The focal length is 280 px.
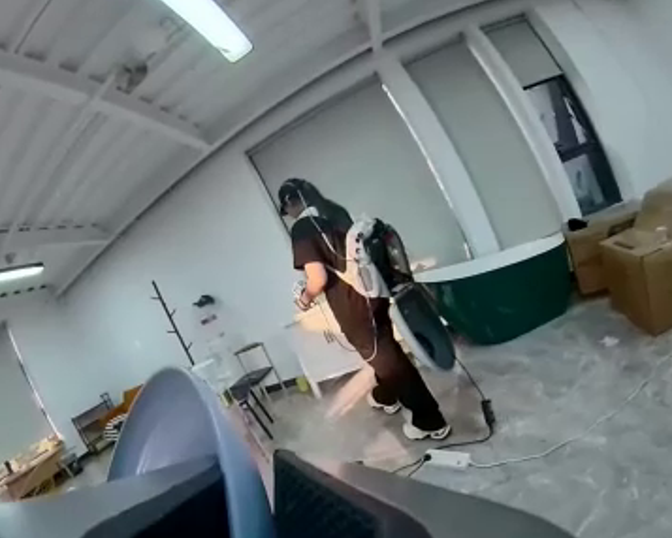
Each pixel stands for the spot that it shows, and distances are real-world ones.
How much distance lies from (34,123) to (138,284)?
94.79 inches

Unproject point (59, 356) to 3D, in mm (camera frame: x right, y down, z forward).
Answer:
(-4285, 1253, 2993)

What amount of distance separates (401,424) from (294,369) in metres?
1.582

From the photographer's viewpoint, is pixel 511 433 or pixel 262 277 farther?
pixel 262 277

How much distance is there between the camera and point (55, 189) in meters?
1.892

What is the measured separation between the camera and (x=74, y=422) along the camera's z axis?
106.37 inches

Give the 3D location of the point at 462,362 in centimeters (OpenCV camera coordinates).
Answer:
(98.4, 67.4, 210.3)

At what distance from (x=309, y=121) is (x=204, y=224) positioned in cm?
160.6

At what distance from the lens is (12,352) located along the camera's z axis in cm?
240.4

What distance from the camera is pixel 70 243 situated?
2.452 m

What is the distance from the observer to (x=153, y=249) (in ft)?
10.222

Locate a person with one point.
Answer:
[351,311]

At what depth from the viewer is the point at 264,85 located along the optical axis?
2575 millimetres

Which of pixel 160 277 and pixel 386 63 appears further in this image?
pixel 160 277

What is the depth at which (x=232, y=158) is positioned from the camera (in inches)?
116.49

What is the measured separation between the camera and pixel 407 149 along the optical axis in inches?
110.60

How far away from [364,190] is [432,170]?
2.227 ft

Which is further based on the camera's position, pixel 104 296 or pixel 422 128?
pixel 104 296
